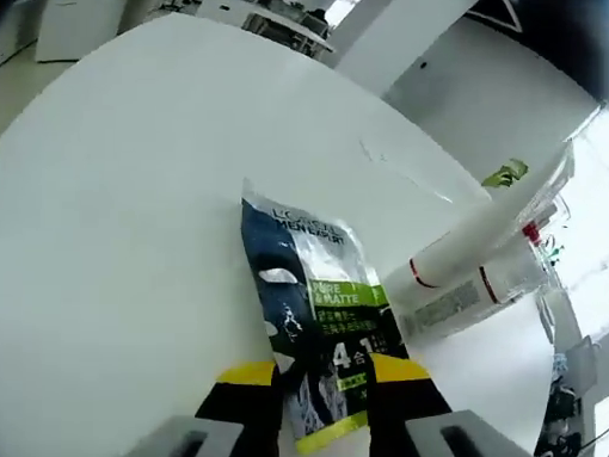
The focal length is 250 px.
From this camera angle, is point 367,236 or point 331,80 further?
point 331,80

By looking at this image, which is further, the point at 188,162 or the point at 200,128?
the point at 200,128

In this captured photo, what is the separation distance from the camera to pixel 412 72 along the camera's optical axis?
2.747 m

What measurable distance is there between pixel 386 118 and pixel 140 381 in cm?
78.0

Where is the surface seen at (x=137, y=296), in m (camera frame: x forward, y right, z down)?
(0.103, -0.084, 0.032)

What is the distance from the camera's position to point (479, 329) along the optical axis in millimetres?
259

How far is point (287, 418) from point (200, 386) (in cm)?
4.7

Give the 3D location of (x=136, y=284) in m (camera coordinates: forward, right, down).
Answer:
(0.106, -0.087, 0.027)

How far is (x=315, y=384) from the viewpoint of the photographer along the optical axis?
11.5cm

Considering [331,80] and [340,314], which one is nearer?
[340,314]

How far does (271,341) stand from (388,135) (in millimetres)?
552

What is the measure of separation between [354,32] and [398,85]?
4.188ft

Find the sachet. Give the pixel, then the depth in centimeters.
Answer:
[315, 329], 13.7 centimeters

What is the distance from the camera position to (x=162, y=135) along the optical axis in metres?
0.174

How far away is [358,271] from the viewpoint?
0.612ft

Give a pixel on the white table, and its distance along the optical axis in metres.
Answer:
[106, 240], 0.108 metres

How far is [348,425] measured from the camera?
0.105 metres

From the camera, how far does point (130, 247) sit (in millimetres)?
115

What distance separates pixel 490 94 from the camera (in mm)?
1929
